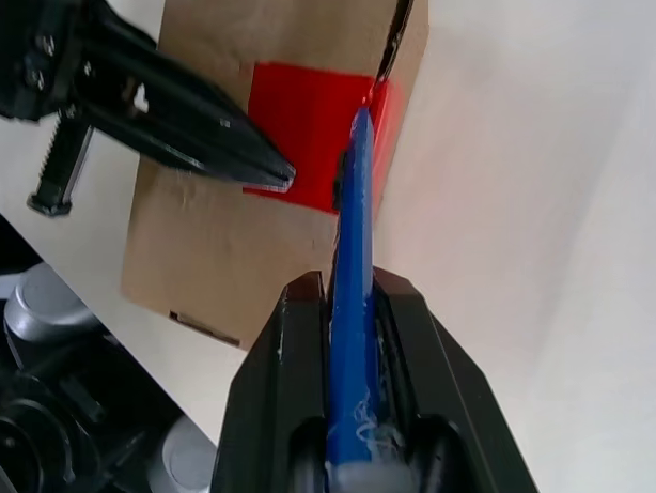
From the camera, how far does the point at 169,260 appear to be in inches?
6.67

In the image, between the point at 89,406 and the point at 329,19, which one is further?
the point at 89,406

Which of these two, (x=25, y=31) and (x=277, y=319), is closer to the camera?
(x=277, y=319)

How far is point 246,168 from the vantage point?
5.54 inches

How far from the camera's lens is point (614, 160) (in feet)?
0.622

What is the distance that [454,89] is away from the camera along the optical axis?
0.199 meters

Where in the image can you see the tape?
[312,132]

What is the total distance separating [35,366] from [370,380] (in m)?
0.412

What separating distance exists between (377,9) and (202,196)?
0.090 m

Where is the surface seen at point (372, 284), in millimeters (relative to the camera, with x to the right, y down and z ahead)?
(8, 7, 77)

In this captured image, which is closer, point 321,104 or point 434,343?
point 434,343

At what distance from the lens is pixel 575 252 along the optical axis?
195mm

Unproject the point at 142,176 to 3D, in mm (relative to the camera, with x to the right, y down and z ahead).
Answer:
(-74, -28, 166)

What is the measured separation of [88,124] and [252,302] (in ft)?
0.275

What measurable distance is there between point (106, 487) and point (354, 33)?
409mm

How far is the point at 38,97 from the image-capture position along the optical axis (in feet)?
0.411

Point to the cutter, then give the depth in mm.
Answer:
[355,257], 79 mm

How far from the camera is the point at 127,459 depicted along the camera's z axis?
366mm

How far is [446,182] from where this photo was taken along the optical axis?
20.4cm
